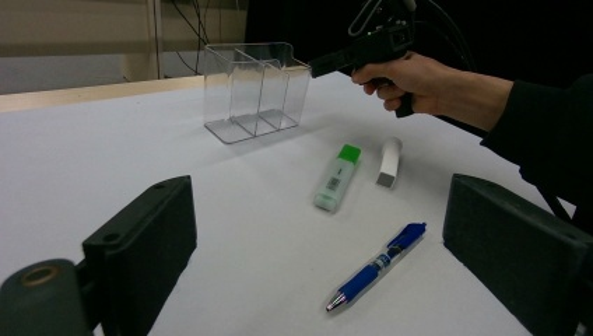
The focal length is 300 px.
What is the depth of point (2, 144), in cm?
29.1
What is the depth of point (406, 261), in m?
0.27
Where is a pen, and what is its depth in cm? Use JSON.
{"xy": [414, 228], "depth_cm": 28.9}
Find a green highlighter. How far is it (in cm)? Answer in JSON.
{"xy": [339, 175], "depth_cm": 33.2}
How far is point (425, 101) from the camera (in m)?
0.37
